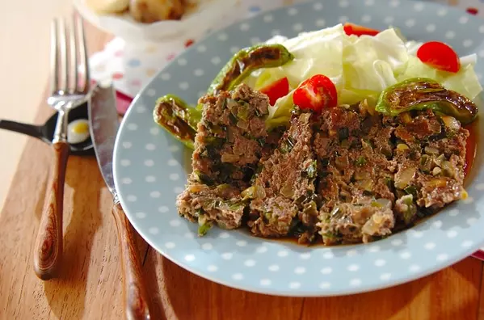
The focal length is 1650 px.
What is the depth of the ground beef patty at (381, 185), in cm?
85.0
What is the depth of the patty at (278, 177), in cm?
86.0
